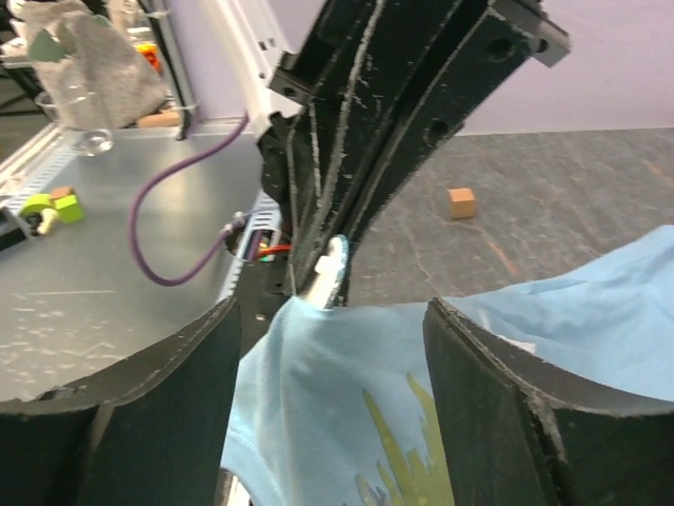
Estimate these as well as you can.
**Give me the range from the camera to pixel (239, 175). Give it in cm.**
64.7 cm

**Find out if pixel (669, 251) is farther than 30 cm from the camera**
yes

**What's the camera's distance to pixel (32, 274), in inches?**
20.6 in

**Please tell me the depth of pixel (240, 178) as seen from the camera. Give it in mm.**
640 mm

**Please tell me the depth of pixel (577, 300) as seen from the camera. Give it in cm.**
41.6 cm

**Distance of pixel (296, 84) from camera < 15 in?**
yes

